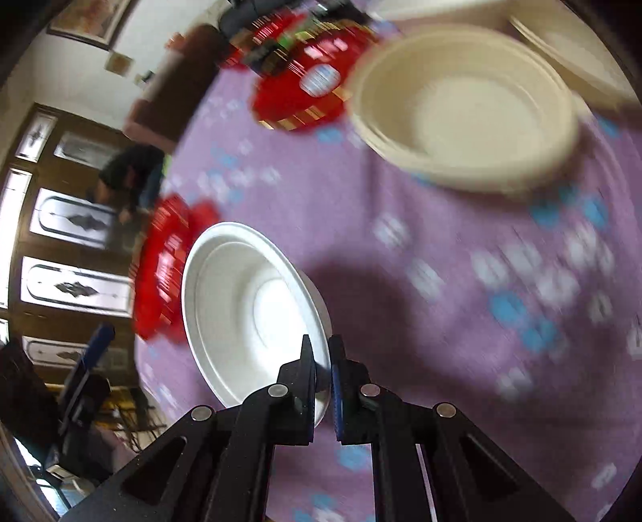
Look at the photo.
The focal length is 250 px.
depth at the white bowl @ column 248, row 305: 16.0 cm.
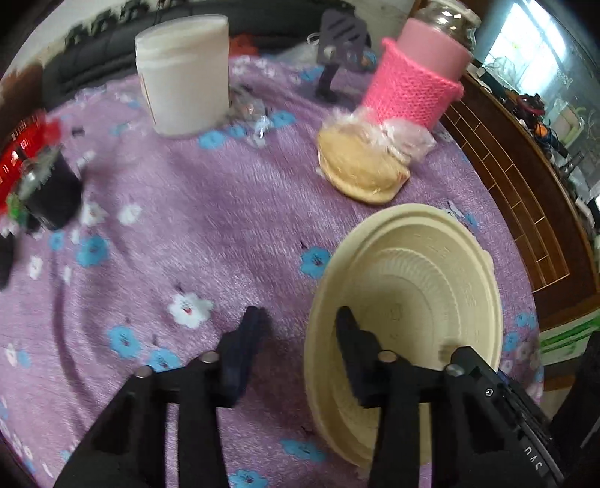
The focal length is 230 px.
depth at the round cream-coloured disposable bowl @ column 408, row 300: 13.4 cm.
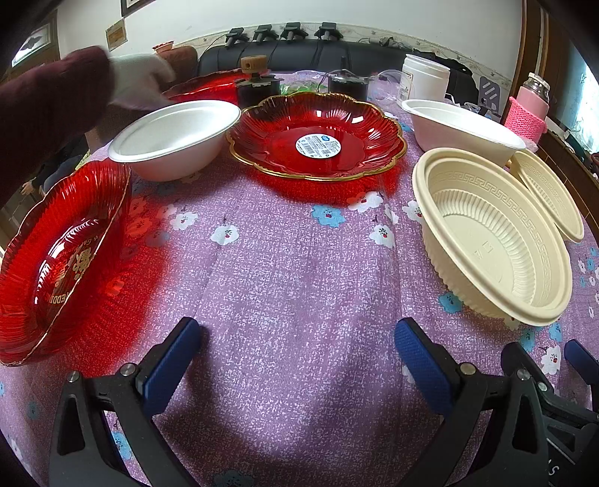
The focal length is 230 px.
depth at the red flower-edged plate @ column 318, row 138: 20.6 cm.
